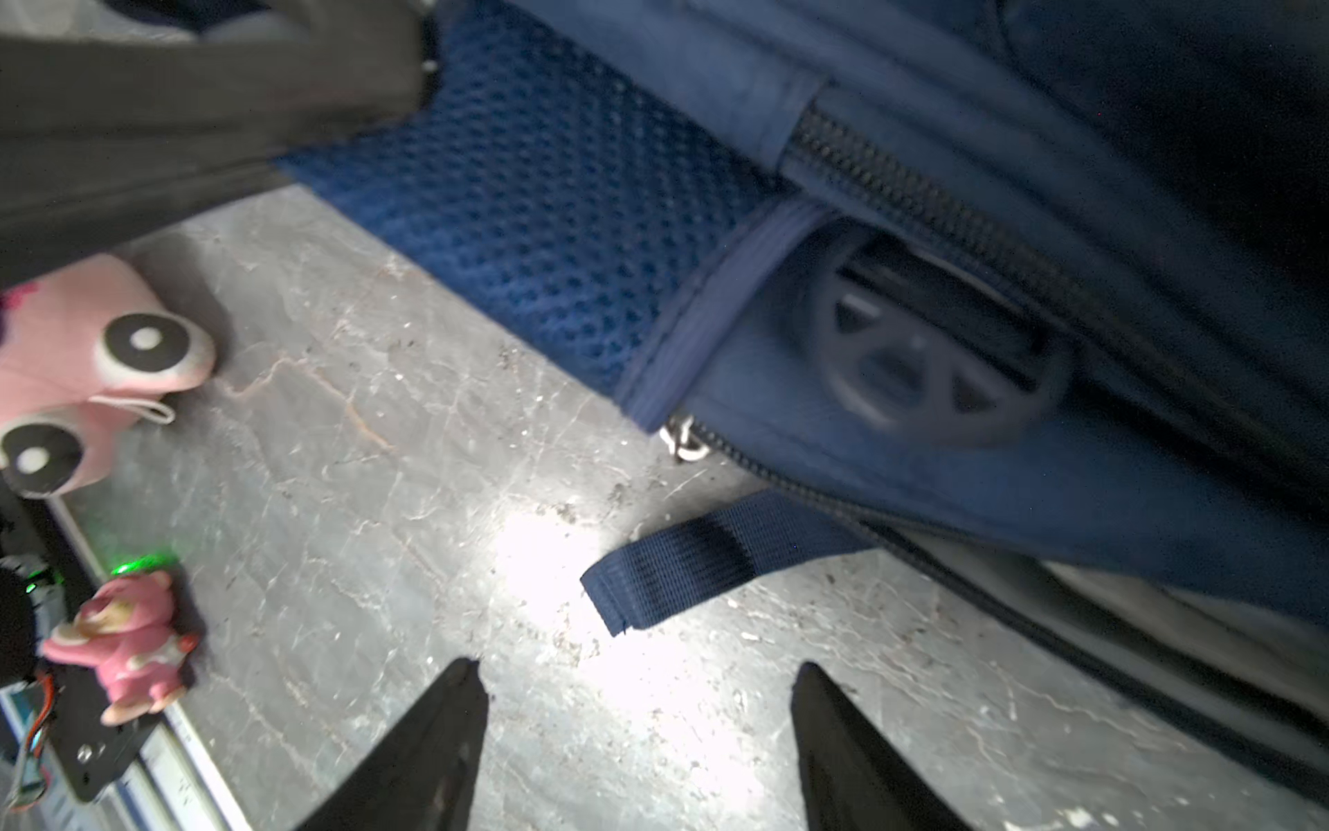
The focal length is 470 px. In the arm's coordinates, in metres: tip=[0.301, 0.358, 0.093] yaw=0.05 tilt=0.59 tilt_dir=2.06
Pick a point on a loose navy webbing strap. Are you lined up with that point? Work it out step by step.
Loose navy webbing strap: pixel (711, 555)
Where the gripper would land: (692, 580)
Gap right in the picture ≈ 0.006 m
Gap up in the picture ≈ 0.008 m
Picture right, in the arm's axes = (cos(yaw), sin(yaw)) = (cos(0.05), sin(0.05)) = (0.999, 0.050)
Picture up, in the arm's axes = (-sin(yaw), cos(yaw)) = (-0.050, 0.999)
Move = gap right × picture right + gap up × picture up = 0.006 × (0.999, 0.050) + 0.008 × (-0.050, 0.999) = (0.006, 0.008) m
Goal = tip + move = (0.301, 0.358) + (0.006, 0.008) = (0.307, 0.366) m
Length of the move = √(0.006² + 0.008²) = 0.010 m
Lined up (within 0.02 m)? 0.010 < 0.02, so yes
